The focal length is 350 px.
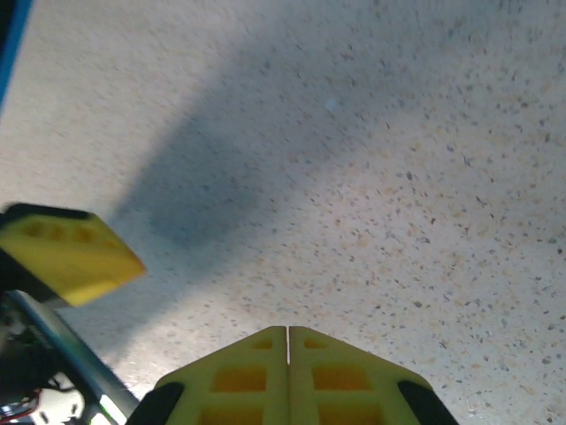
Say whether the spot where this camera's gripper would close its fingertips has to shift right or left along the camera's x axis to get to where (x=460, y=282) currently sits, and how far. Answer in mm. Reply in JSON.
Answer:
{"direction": "right", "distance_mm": 95}

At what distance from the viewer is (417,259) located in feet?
0.654

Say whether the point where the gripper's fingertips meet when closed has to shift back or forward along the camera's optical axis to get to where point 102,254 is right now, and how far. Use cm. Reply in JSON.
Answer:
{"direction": "forward", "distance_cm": 6.8}

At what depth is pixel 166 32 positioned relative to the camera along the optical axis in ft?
1.039

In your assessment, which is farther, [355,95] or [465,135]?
[355,95]

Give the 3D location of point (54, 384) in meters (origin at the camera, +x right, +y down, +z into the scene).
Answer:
(-0.229, 0.168, 0.342)

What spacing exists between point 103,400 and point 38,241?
0.230 meters

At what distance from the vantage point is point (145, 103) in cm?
32.3

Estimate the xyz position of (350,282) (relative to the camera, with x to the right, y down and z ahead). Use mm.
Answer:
(42, 42, 217)

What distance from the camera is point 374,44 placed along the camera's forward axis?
0.222m

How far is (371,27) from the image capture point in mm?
223

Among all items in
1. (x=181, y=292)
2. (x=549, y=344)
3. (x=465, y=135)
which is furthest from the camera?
(x=181, y=292)

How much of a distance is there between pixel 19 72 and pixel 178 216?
1.152ft

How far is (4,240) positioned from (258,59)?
201mm

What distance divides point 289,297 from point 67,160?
11.93 inches

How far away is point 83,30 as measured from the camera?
1.254 ft

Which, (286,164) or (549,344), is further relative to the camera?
(286,164)

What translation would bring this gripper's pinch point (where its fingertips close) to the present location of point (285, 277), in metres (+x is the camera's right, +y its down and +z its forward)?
(-0.001, 0.008, 0.146)

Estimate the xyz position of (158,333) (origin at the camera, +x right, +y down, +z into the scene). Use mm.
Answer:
(-106, 99, 291)

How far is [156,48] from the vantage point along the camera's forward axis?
32.2cm

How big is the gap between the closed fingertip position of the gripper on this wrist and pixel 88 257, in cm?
11.7

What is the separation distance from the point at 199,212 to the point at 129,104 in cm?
14.3

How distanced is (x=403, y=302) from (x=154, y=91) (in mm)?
277

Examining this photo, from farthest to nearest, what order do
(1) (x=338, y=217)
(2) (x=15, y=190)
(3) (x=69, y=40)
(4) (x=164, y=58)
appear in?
(2) (x=15, y=190) → (3) (x=69, y=40) → (4) (x=164, y=58) → (1) (x=338, y=217)

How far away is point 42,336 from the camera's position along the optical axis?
0.354 metres

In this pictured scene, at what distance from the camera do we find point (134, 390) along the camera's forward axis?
0.299 metres
